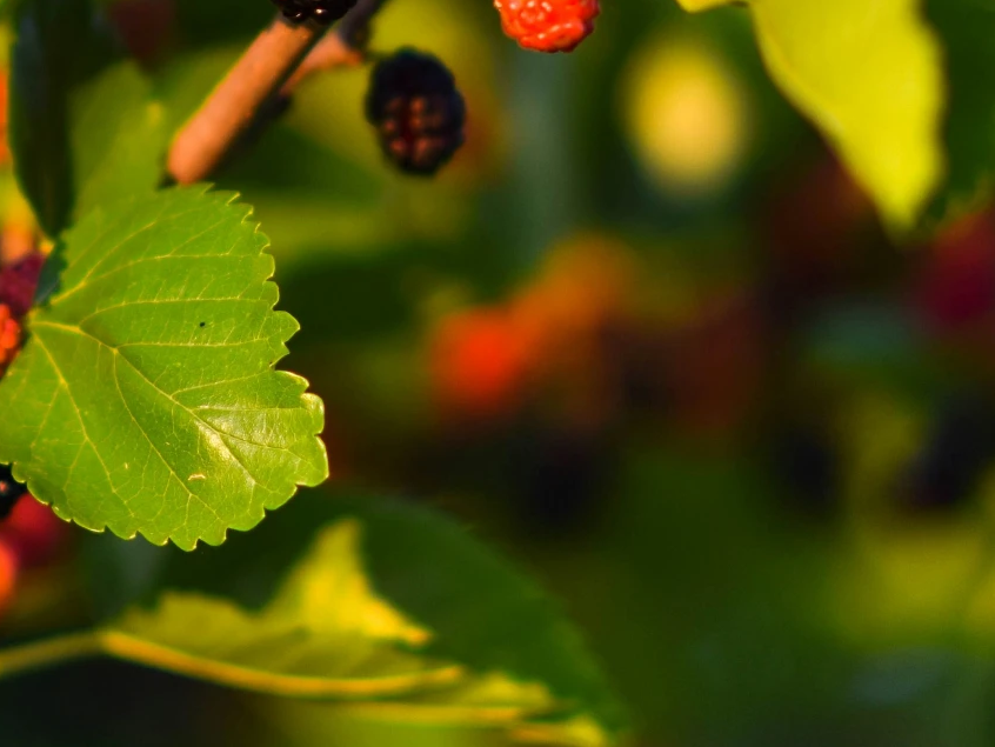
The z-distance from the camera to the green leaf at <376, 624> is 11.9 in.
